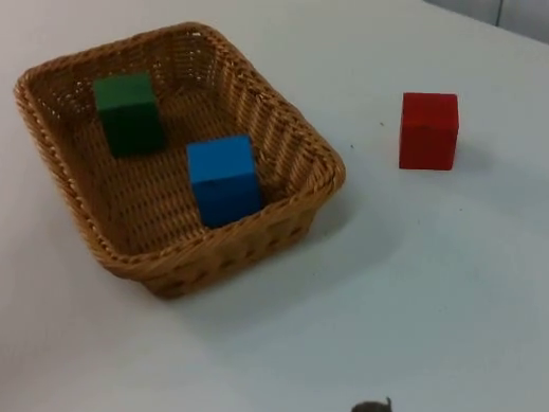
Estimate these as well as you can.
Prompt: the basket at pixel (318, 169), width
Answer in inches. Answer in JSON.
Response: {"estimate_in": 7.8}

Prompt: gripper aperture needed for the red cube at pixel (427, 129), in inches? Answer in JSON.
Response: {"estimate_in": 1.9}

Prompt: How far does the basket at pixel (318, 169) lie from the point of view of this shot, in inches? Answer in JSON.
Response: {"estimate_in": 20.0}

